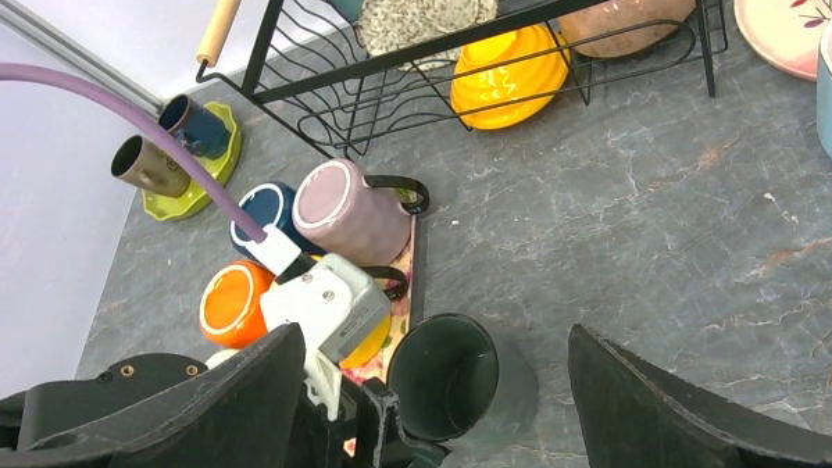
(1) To get the black handle near (375,182) closer to the gripper, should someone slide it left or right in the camera image?
Solution: right
(2) Measuring the gap starting at the gripper and ending at the black handle near (375,182), which direction would the ruler point, from the camera's view, right or left?
Solution: left
